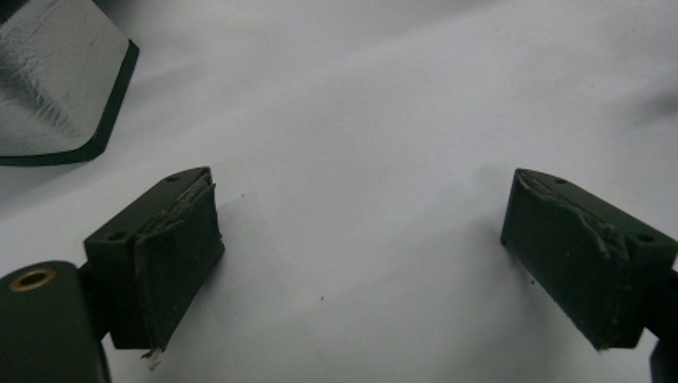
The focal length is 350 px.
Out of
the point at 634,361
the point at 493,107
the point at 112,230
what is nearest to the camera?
the point at 112,230

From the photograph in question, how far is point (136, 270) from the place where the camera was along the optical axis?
0.200 ft

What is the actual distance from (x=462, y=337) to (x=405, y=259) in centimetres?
2.5

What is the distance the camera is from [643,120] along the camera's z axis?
12.0 cm

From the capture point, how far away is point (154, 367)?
0.280ft

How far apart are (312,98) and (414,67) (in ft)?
0.13

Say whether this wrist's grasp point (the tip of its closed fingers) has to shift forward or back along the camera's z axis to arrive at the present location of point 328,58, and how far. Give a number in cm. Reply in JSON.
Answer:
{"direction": "forward", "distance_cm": 1.8}

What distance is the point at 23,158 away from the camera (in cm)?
10.6

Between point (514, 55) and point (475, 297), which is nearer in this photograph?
point (475, 297)

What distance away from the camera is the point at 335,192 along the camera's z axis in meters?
0.11

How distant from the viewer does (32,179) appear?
10.7cm

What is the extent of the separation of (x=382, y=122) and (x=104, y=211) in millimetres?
91

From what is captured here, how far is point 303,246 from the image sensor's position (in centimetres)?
9.9

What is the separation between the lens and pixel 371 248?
99 mm

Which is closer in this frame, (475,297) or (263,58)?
(475,297)

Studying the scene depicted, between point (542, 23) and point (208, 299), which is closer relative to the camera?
point (208, 299)

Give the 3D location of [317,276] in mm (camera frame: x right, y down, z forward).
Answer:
(-6, 23, 96)

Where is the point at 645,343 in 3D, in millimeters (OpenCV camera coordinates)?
(74, 37, 83)

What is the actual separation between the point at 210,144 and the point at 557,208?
0.324 feet

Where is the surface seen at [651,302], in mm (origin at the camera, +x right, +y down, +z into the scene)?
(54, 19, 60)

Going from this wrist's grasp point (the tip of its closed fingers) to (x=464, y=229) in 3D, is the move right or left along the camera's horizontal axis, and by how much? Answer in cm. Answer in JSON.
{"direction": "right", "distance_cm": 2.7}

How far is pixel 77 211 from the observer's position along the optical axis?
0.336 ft

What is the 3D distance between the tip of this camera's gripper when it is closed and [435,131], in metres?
0.03

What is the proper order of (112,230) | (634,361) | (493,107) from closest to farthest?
(112,230)
(634,361)
(493,107)

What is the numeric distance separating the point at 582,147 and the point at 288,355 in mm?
113

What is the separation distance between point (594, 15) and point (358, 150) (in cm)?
11.9

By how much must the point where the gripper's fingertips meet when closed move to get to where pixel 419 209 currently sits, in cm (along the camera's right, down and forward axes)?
(1.4, 0.4, -0.7)
